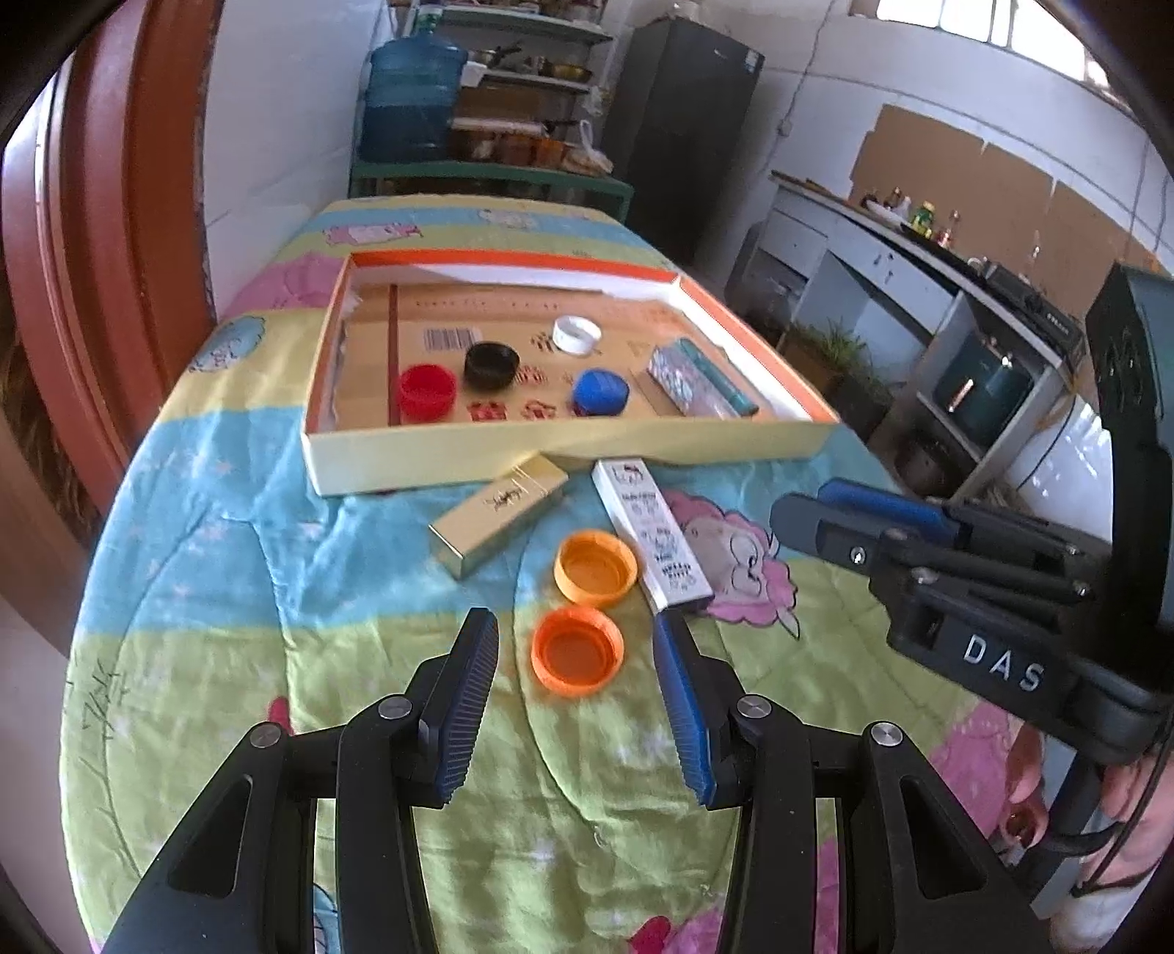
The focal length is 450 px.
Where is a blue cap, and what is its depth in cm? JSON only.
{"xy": [601, 392], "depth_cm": 24.1}
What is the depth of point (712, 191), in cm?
200.1
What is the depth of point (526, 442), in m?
0.186
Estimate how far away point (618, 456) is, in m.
0.212
